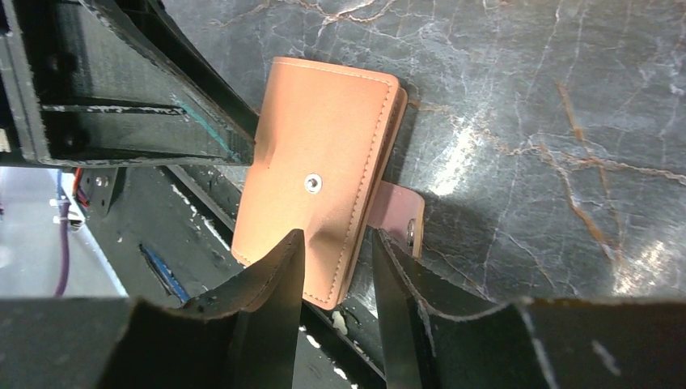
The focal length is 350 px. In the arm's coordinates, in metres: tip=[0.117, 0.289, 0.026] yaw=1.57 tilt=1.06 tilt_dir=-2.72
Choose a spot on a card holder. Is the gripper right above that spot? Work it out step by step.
Card holder: at (332, 105)
Going straight down, the gripper lands at: (339, 235)
Offset right in the picture ≈ -0.001 m
Offset up in the picture ≈ 0.056 m
Picture right, in the arm's axes = (cos(yaw), sin(yaw)) = (cos(1.57), sin(1.57)) = (0.001, 1.000)
Picture up, in the arm's axes = (-sin(yaw), cos(yaw)) = (-1.000, 0.001)
Move = offset right × picture right + offset up × picture up = -0.001 × (0.001, 1.000) + 0.056 × (-1.000, 0.001) = (-0.056, -0.001) m
New position = tip + move = (0.117, 0.289) + (-0.056, -0.001) = (0.061, 0.288) m
Distance to move = √((-0.056)² + (-0.001)²) = 0.056 m
Lined up (within 0.02 m)? 0.056 ≥ 0.02, so no
